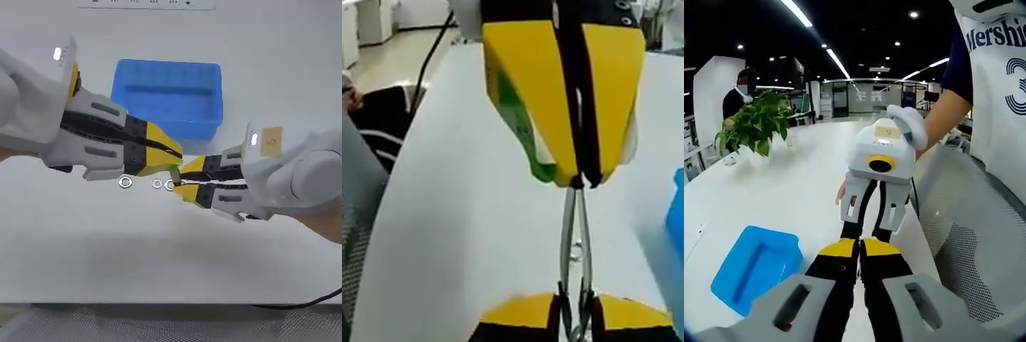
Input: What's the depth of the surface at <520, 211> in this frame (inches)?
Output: 10 in
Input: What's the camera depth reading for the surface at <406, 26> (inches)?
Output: 154 in
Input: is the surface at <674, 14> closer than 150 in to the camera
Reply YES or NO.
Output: YES
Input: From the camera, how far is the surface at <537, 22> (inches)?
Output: 3 in
